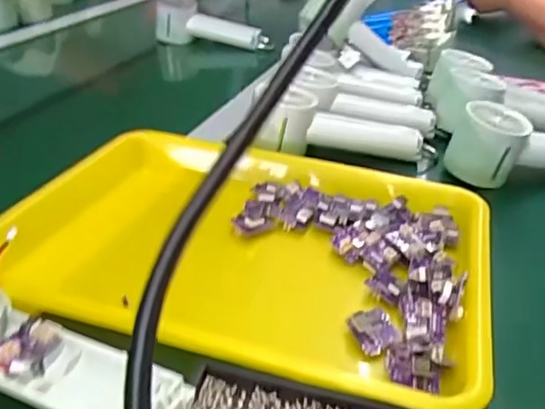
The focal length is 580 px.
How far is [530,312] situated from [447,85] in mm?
260

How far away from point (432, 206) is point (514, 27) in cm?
84.1

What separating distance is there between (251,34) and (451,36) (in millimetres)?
308

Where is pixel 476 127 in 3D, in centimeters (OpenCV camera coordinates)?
(18.3, -6.9, 52.3)

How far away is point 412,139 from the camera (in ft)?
1.912

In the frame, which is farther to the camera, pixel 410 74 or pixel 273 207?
pixel 410 74

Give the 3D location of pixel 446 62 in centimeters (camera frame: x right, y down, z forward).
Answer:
(20.2, -16.6, 67.8)

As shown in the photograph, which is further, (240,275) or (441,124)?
(441,124)

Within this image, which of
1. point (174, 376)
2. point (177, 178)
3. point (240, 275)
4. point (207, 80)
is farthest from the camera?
point (207, 80)

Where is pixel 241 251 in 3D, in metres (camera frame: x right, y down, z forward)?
(-0.023, 0.036, 0.440)

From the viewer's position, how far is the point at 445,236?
1.471 feet

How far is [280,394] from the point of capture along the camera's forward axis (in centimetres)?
30.5

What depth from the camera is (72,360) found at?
11.92 inches

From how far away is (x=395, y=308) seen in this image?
1.266ft

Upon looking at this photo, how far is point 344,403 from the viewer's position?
0.299 metres

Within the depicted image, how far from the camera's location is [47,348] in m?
0.302

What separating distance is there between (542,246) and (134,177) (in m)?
0.392

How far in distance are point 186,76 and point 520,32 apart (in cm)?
67.7

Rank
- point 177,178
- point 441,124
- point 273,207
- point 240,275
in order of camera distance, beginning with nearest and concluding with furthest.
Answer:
point 240,275 < point 273,207 < point 177,178 < point 441,124

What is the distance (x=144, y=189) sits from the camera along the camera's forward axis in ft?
1.627

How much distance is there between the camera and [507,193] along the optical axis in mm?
561

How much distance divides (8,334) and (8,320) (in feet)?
0.037

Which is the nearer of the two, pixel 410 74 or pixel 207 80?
pixel 410 74
